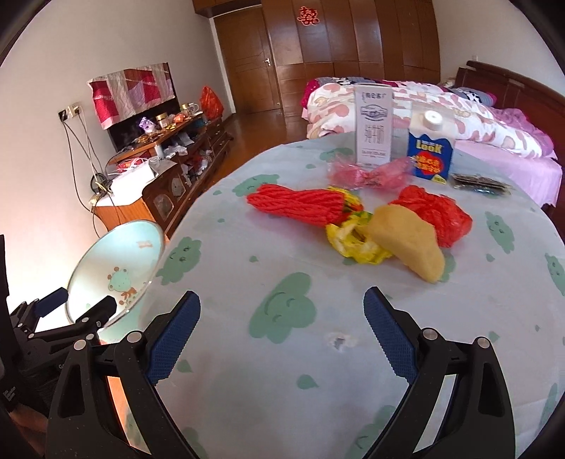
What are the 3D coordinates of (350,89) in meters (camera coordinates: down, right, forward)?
(-0.821, 0.409, 1.021)

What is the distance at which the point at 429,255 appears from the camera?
0.137 m

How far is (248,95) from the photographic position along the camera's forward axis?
3370 millimetres

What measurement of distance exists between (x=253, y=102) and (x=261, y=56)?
36.18 inches

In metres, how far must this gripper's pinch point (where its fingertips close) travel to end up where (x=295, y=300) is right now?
0.050

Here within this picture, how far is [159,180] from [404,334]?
1301 mm

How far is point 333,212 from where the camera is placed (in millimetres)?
195

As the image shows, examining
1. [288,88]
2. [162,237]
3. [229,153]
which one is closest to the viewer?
[162,237]

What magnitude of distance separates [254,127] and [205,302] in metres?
2.992

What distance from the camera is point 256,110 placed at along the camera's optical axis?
356.3cm

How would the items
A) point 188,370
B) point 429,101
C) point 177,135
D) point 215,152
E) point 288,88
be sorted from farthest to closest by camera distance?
point 288,88, point 215,152, point 177,135, point 429,101, point 188,370

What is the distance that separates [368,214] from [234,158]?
201.6cm

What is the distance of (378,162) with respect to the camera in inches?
11.75

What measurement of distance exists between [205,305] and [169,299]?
0.135 feet

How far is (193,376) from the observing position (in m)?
0.127

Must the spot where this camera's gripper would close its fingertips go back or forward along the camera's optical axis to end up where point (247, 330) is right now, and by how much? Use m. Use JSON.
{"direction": "forward", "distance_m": 0.027}

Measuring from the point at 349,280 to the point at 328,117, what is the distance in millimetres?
829

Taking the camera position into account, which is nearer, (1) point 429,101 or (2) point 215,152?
(1) point 429,101

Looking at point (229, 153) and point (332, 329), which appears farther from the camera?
point (229, 153)

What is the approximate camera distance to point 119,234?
33.0 centimetres

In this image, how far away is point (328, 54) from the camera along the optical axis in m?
2.314

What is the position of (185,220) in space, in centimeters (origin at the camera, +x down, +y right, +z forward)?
(-1.5, -12.7, 27.5)

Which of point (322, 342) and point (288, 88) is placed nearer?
point (322, 342)

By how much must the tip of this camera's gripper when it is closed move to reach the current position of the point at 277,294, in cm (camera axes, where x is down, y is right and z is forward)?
(1.7, -0.3, 5.0)

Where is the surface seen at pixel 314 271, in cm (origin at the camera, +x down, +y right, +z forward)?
(3.6, 3.2, 19.2)

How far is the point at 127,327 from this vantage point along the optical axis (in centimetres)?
19.6

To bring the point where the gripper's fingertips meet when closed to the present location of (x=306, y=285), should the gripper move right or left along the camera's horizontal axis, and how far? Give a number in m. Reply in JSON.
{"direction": "right", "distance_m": 0.022}
